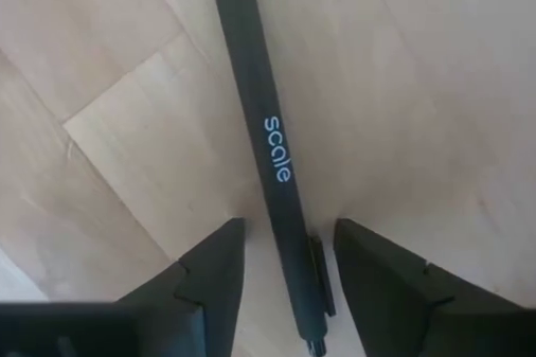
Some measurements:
Straight-line range from the fingertips to the black pen located at column 275, row 164: 0.03 meters.
